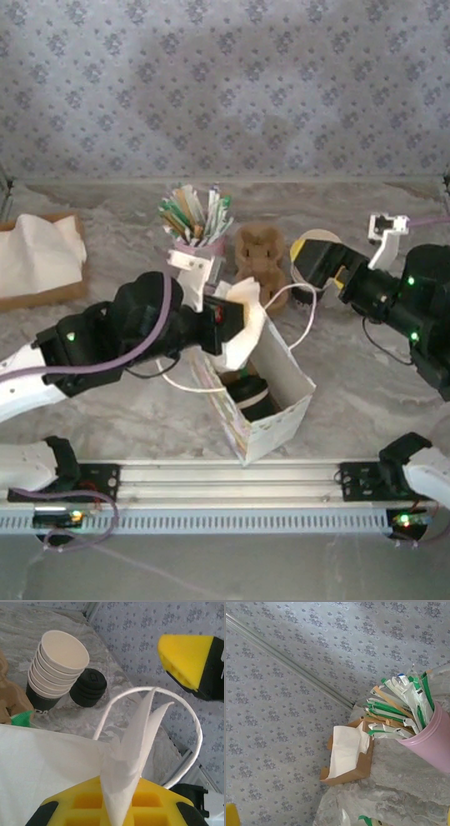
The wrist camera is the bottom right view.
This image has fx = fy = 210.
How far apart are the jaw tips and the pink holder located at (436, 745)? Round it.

35 centimetres.

